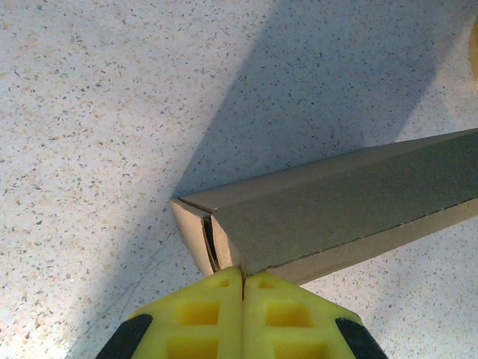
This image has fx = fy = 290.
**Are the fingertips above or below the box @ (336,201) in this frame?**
below

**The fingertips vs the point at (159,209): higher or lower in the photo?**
lower

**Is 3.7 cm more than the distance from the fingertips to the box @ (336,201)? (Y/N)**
N

